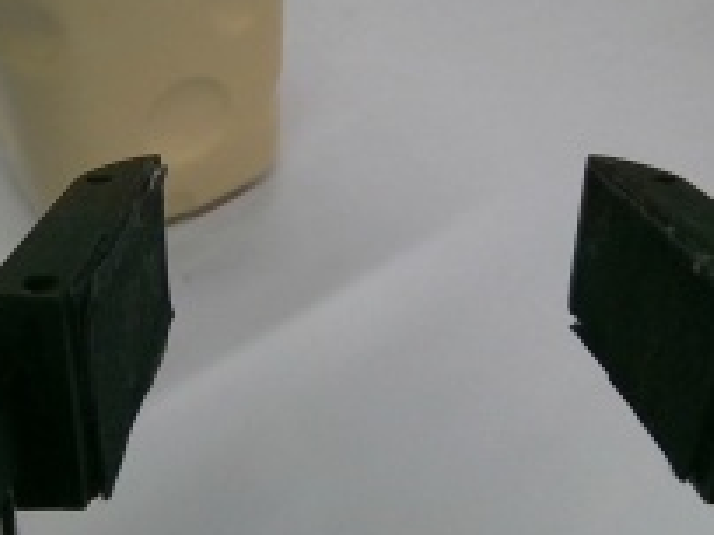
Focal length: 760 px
The camera sees the cup at (110, 5) at a depth of 16.7 cm.
Seen from the camera, the point at (453, 190) lies at a depth of 26.4 cm.
The camera sees the point at (519, 375) at a depth of 22.2 cm.
Checking the point at (96, 403) against the point at (253, 456), the farther from the camera turns out to be the point at (253, 456).
Out of the point at (603, 225) and the point at (278, 169), the one further from the camera is the point at (278, 169).
